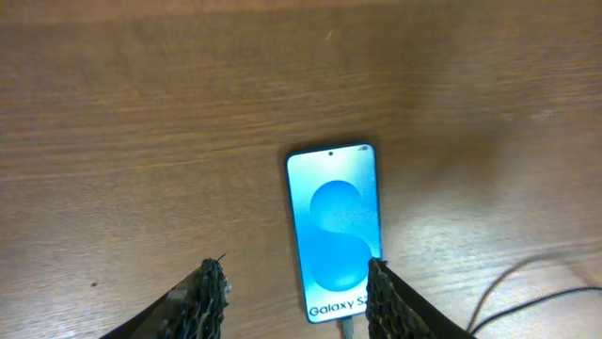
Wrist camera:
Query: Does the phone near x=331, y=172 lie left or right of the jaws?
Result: Right.
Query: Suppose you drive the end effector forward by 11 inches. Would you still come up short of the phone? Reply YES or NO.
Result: NO
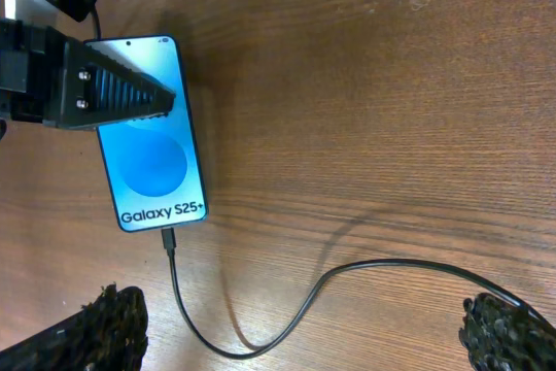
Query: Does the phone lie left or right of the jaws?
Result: Left.
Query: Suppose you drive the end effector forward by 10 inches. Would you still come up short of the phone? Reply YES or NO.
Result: NO
